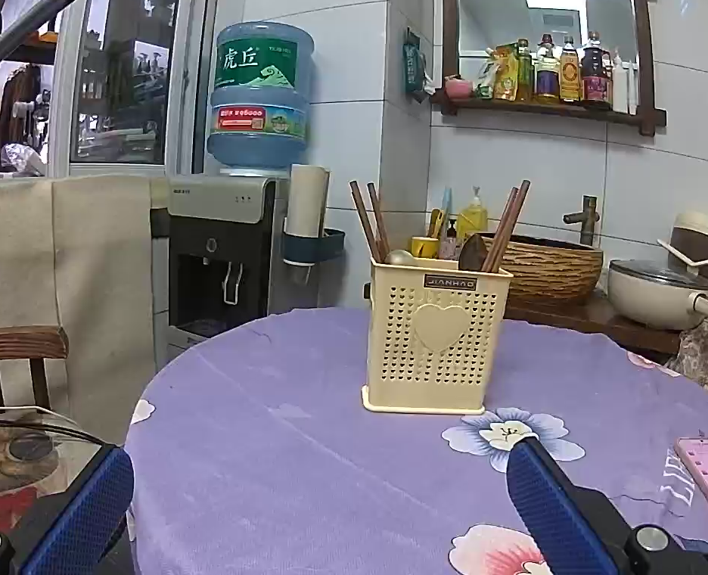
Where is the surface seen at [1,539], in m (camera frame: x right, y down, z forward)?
(-0.064, 0.046, 0.057)

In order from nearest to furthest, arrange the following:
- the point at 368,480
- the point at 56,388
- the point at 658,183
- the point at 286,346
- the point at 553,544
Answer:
the point at 553,544 → the point at 368,480 → the point at 286,346 → the point at 56,388 → the point at 658,183

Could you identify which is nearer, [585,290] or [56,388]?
[56,388]

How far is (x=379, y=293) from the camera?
0.444 meters

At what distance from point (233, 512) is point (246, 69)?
1.019 metres

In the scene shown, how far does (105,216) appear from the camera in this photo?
0.992m

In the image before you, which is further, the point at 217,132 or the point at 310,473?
the point at 217,132

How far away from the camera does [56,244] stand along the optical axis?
87.5 cm

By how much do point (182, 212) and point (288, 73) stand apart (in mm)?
439

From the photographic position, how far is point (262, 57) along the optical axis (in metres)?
1.014

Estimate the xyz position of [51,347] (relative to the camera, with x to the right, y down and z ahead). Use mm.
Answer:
(-429, 82, 555)

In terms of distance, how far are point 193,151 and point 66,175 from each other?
16.82 inches

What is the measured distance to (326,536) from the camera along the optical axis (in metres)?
0.277

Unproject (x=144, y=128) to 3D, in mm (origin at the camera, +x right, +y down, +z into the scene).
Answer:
(-568, -445, 1135)

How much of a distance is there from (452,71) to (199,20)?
819 mm

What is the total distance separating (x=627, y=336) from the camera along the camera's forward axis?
90.5 cm

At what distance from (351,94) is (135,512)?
1139mm

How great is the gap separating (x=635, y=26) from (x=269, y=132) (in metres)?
1.197

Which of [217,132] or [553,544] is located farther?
[217,132]

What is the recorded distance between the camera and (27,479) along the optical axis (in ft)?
1.328

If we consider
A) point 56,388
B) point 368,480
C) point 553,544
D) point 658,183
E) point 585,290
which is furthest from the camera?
point 658,183

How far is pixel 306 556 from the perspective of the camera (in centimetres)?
25.5

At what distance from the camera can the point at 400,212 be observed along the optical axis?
4.395ft
